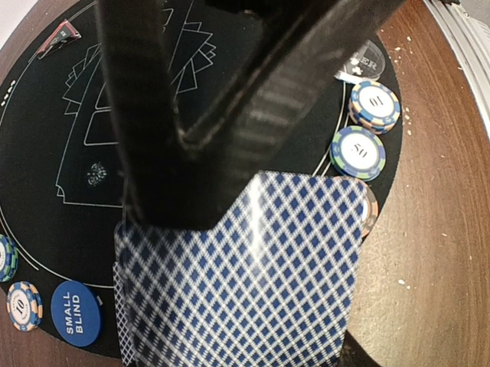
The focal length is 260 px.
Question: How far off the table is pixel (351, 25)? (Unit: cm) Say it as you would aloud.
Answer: thirteen centimetres

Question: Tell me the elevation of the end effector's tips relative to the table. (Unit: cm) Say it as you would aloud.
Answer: five centimetres

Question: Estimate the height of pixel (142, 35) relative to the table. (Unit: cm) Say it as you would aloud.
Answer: fourteen centimetres

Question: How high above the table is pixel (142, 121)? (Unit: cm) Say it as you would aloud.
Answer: thirteen centimetres

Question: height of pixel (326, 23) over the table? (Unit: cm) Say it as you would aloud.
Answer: thirteen centimetres

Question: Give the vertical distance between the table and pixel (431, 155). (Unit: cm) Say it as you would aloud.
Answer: zero centimetres

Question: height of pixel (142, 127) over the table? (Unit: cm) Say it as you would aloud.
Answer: thirteen centimetres

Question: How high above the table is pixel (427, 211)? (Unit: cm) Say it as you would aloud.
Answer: zero centimetres

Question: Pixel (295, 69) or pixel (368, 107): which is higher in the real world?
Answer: pixel (295, 69)

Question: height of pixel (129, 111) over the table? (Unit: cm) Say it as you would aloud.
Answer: thirteen centimetres

